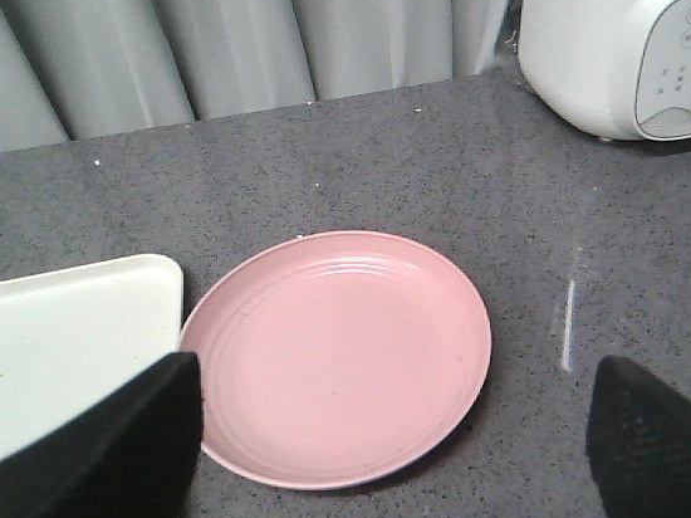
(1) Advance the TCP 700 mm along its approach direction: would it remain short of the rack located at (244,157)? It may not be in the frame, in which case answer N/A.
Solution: N/A
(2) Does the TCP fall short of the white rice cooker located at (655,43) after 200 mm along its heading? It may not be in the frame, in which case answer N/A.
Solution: Yes
